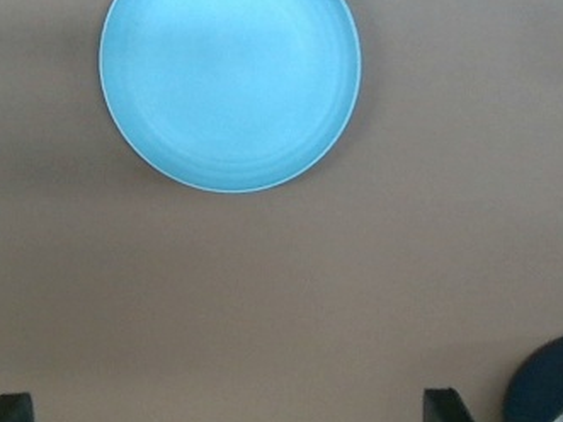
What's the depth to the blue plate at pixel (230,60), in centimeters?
Depth: 51.5 cm.
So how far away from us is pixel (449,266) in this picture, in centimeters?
Close to 58.0 cm.
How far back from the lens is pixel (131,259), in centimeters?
Close to 57.9 cm.
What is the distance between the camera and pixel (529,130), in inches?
Somewhere near 21.1 in.
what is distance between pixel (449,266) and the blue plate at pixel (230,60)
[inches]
Estimated: 10.2 in.
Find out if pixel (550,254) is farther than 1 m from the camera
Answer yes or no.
no
